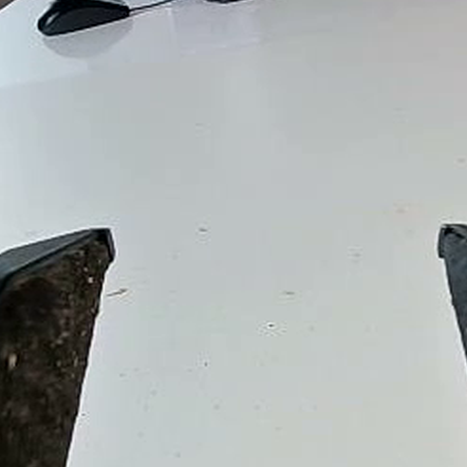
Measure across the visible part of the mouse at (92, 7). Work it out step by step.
True size: about 10.6 cm
Edge pixels: (39, 19), (125, 1)
Size in the image = sqrt((125 - 39)^2 + (19 - 1)^2) = 88 px
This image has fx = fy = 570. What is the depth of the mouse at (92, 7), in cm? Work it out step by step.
Depth = focal length * true size / size in the image = 570 * 10.6 / 88 = 68.7 cm
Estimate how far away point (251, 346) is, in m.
0.22
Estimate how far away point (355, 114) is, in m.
0.39
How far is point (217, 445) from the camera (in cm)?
18.8
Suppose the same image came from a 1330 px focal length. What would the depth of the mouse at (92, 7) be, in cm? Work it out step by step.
Depth = focal length * true size / size in the image = 1330 * 10.6 / 88 = 160.2 cm
